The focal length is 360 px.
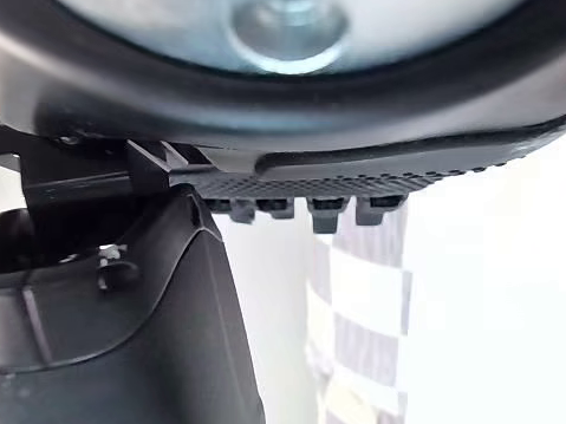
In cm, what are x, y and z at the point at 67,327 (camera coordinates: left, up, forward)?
(3.1, -1.7, 4.9)

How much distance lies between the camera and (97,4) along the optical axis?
49 millimetres

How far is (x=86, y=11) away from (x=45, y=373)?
0.052 meters

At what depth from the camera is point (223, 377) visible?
7.1 cm

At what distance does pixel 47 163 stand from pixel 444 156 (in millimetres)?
75

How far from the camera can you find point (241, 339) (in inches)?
3.52

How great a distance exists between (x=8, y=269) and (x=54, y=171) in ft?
0.063

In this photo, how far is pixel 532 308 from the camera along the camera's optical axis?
301 millimetres

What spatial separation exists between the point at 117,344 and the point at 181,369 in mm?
12

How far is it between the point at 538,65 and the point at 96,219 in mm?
76

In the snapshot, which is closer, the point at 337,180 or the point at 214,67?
the point at 214,67

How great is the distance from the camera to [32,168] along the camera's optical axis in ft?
0.203

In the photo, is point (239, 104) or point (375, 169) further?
point (375, 169)

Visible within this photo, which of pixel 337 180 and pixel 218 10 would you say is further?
pixel 337 180

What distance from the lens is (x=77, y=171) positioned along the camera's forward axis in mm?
61

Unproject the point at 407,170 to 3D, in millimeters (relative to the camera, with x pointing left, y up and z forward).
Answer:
(-28, 9, 84)

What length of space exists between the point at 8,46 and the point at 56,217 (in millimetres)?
27

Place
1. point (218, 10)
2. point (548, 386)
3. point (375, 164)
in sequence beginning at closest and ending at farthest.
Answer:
point (218, 10) < point (375, 164) < point (548, 386)

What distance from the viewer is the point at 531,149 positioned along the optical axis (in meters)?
0.075

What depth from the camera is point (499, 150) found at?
0.073 m

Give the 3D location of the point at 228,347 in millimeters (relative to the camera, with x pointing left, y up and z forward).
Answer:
(12, -30, 76)

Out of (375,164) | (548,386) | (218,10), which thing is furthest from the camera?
(548,386)

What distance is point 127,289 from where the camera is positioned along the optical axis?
0.168ft
